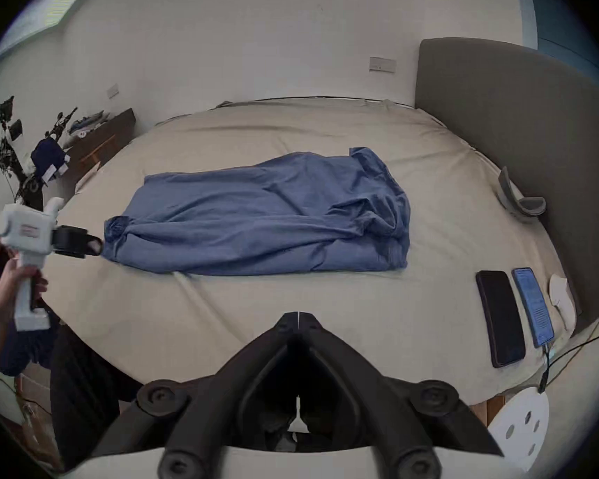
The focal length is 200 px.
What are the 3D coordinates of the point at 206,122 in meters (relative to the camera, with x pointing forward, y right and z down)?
(0.812, -0.468, -0.581)

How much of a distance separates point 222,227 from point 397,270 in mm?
286

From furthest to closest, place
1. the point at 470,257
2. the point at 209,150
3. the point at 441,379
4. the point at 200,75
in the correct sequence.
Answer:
the point at 200,75, the point at 209,150, the point at 470,257, the point at 441,379

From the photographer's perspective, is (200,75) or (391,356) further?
(200,75)

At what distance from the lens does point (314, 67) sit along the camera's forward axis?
932mm

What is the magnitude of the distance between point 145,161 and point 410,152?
3.160 ft

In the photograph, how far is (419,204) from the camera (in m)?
0.343

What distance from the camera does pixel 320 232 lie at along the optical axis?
0.298 metres

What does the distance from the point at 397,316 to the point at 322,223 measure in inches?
6.99

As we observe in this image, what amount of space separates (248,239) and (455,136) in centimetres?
96.7

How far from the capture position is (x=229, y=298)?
244mm

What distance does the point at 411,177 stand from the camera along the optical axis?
0.402 m

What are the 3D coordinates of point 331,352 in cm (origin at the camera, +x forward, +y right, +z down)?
(7.2, 1.3, 4.6)

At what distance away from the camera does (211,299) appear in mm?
242

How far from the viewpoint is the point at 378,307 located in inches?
8.90

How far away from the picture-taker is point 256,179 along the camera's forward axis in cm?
40.8

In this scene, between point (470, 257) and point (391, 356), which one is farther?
point (470, 257)

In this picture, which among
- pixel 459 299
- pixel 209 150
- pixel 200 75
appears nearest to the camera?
pixel 459 299

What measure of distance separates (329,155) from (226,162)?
0.903 feet

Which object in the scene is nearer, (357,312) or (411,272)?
(357,312)

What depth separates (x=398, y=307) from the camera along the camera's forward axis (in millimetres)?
223

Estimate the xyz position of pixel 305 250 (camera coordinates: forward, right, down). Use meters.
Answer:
(0.279, 0.009, 0.016)

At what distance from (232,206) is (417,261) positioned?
0.334 m
